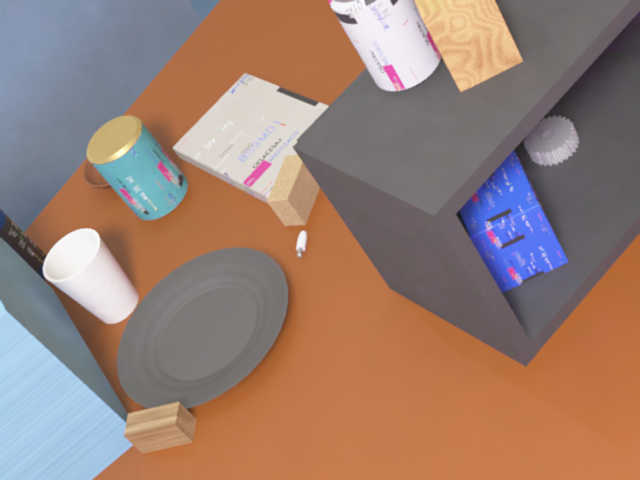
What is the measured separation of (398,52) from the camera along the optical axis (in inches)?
37.97

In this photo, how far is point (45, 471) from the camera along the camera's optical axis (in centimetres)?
114.6

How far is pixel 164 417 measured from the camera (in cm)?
113.9

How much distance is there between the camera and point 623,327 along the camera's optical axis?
3.294 ft

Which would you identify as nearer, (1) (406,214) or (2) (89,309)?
(1) (406,214)

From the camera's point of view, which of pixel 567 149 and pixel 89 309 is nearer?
pixel 567 149

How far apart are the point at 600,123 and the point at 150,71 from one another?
103.0 centimetres

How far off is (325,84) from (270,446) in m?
0.497

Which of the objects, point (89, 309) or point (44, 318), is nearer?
point (44, 318)

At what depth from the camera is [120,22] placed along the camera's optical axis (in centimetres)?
193.3

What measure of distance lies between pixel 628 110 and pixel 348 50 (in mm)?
413

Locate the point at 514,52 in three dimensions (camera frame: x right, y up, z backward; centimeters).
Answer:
(15.5, 15.0, -94.8)

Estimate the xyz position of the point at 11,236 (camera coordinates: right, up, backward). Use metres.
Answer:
(-0.360, 0.004, -1.385)

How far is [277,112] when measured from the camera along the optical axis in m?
1.397

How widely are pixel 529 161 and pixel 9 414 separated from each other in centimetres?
54.9

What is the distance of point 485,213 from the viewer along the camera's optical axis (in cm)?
102.4

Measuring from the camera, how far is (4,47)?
1795 mm
